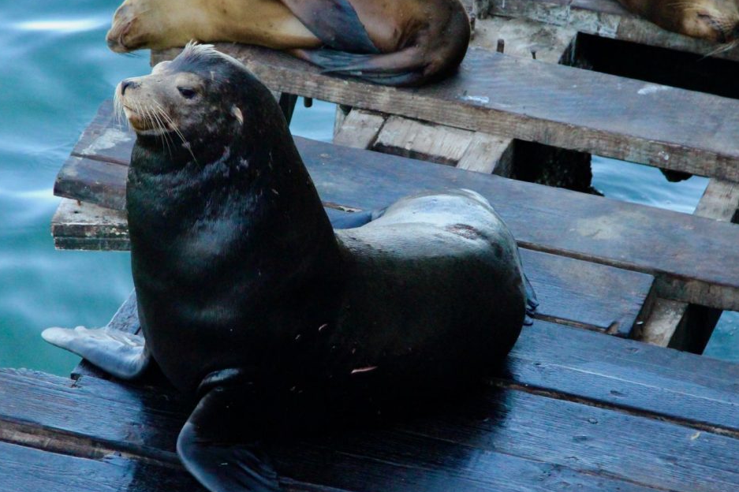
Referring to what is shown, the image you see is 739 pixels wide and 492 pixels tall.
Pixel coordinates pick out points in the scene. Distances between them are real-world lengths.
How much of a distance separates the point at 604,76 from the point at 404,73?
2.35 feet

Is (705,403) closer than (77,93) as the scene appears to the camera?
Yes

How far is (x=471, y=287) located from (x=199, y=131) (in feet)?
2.85

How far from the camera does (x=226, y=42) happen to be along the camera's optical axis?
29.6ft

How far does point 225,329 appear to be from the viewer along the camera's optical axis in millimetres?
5454

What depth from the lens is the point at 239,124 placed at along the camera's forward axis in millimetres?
5350

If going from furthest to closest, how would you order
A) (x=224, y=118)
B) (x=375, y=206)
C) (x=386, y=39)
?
(x=386, y=39), (x=375, y=206), (x=224, y=118)

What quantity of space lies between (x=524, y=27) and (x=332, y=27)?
0.95m

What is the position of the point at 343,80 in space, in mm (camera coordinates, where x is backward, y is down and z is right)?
(-8460, -525, -83)

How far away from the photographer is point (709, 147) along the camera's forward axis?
784cm

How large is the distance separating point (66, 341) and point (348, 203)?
1.38 m

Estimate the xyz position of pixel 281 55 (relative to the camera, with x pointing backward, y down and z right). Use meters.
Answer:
(-8.77, -0.63, -0.29)

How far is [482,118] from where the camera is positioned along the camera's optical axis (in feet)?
26.9

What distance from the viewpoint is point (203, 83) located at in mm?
5359

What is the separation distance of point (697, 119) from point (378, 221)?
189 cm

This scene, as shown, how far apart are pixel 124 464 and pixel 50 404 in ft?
1.22

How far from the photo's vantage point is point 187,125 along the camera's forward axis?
5.31 meters

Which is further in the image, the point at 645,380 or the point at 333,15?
the point at 333,15

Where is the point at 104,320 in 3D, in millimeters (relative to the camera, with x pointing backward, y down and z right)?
(-10825, 303, -1076)

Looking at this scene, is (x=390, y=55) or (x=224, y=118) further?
(x=390, y=55)

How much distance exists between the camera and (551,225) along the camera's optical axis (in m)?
7.30

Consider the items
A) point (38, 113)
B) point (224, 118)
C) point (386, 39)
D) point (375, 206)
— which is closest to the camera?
point (224, 118)

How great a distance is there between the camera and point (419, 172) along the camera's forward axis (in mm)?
7663
